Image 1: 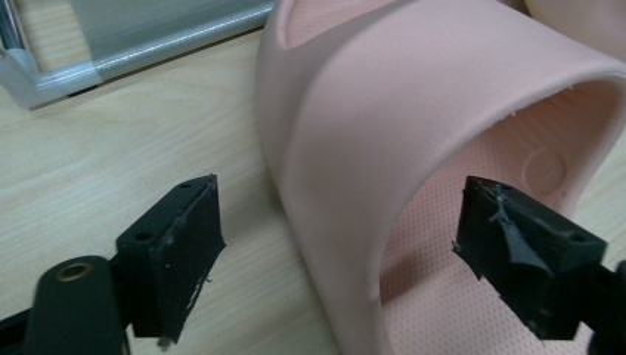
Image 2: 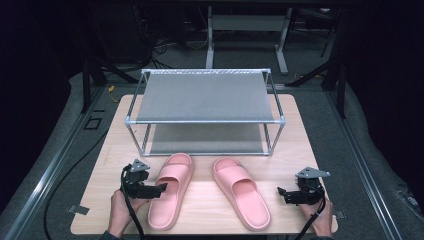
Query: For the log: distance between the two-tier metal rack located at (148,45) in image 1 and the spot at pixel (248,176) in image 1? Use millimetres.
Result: approximately 86 millimetres
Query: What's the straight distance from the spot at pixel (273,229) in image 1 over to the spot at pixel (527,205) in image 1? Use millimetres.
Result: approximately 99 millimetres
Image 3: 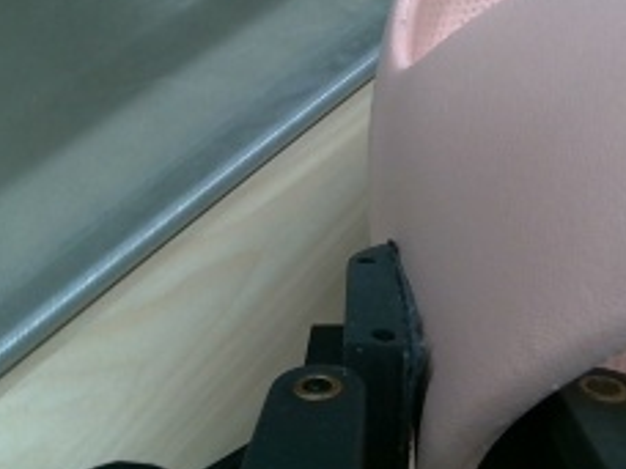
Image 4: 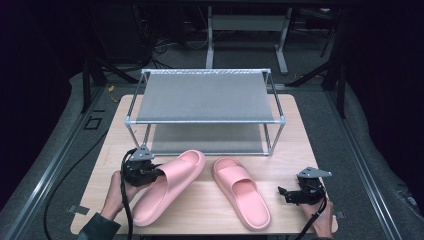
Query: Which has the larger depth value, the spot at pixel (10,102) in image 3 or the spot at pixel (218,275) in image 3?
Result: the spot at pixel (10,102) in image 3
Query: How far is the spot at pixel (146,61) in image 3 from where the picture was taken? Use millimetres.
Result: approximately 282 millimetres
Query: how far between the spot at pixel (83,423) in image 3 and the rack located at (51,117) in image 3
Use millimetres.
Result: approximately 135 millimetres
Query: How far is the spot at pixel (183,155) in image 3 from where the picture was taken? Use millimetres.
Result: approximately 255 millimetres
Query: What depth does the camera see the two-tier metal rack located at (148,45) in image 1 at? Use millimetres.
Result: approximately 161 millimetres
